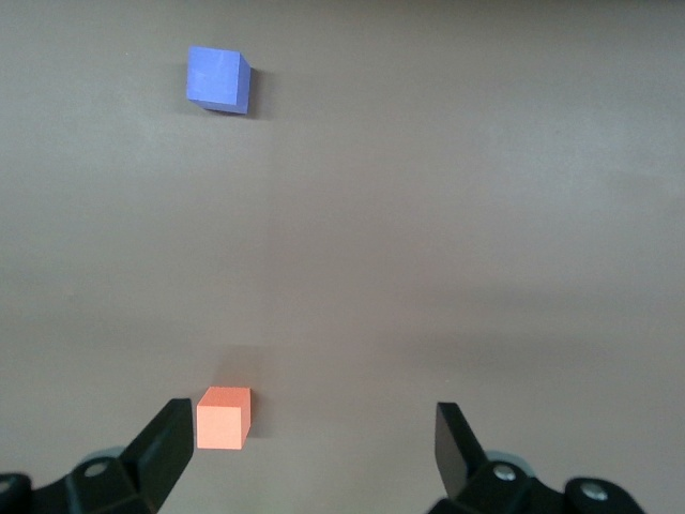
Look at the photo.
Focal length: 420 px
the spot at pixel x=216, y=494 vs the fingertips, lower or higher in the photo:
lower
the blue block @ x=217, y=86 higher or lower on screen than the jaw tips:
higher
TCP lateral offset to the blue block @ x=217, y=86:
left: 13.6 cm
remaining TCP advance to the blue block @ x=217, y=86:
35.0 cm
